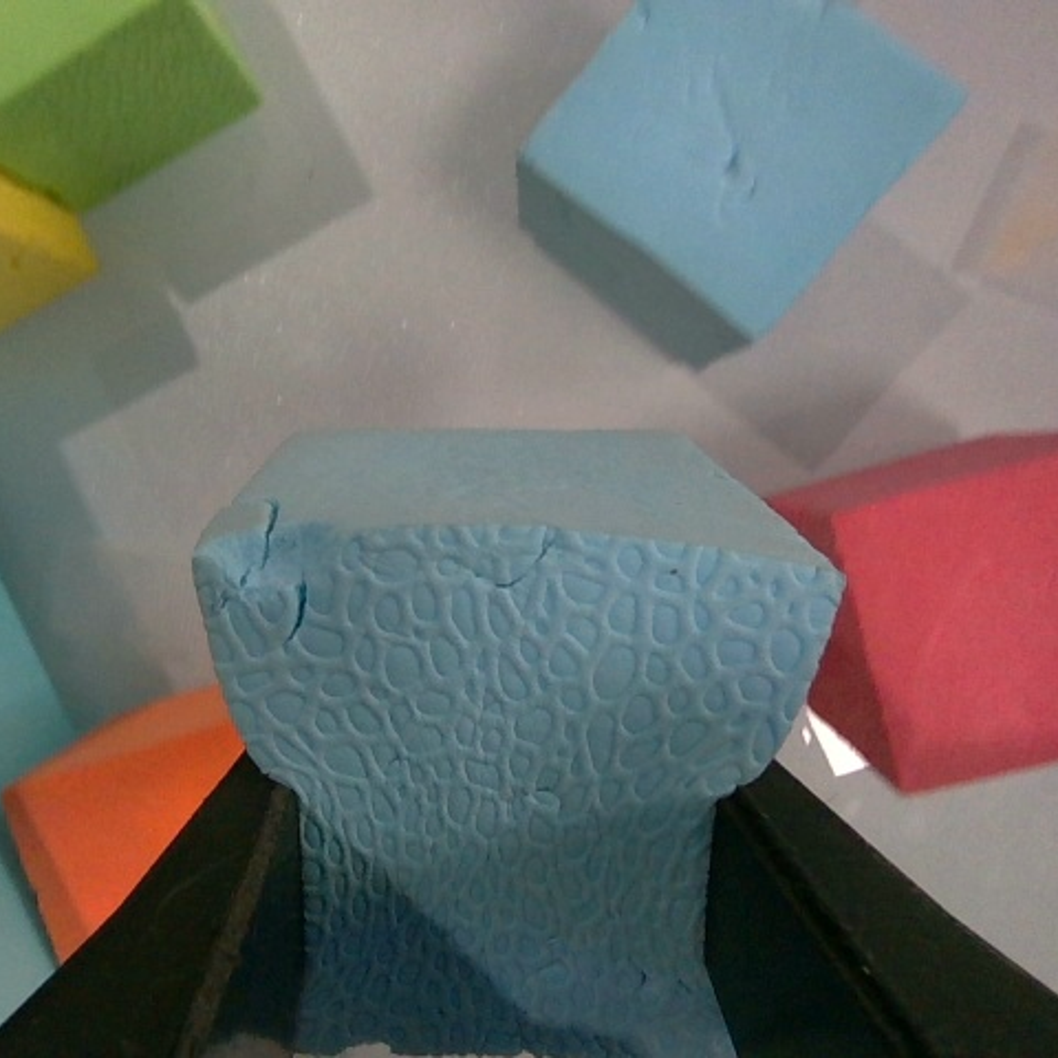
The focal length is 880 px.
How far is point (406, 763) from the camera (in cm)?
8.2
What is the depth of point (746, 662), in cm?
7.7
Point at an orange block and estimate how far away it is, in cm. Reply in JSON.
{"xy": [93, 814], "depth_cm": 19.3}
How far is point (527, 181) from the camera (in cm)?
18.7
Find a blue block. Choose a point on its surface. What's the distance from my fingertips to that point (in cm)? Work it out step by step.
Where the fingertips would meet: pixel (481, 727), depth: about 10.2 cm
Blue block: pixel (730, 133), depth: about 16.7 cm
Ahead = object depth - fingertip depth = 16.7 - 10.2 = 6.5 cm
Right of the fingertips: about 5.3 cm
Down from the fingertips: about -9.9 cm
Total distance = sqrt(ahead^2 + right^2 + down^2) = sqrt(6.5^2 + 5.3^2 + (-9.9)^2) = 13.0 cm
